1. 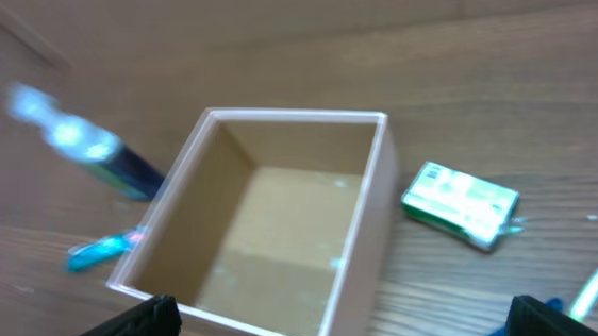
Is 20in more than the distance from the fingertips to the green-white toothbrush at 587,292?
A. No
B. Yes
B

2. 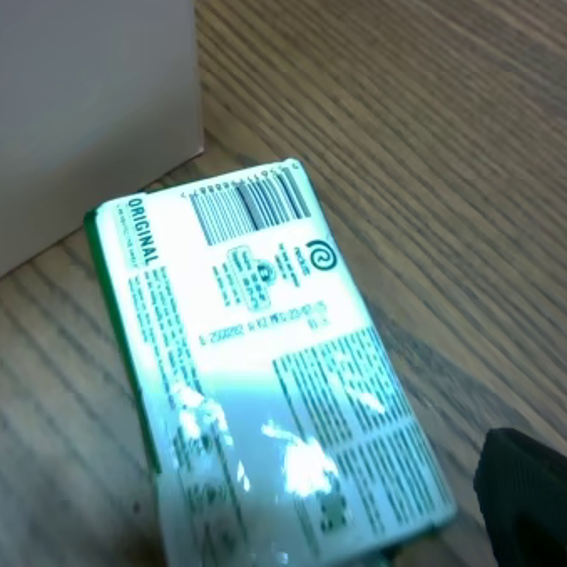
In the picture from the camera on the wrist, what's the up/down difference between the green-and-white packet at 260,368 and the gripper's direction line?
Up 0.2in

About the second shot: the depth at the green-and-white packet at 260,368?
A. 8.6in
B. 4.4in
B

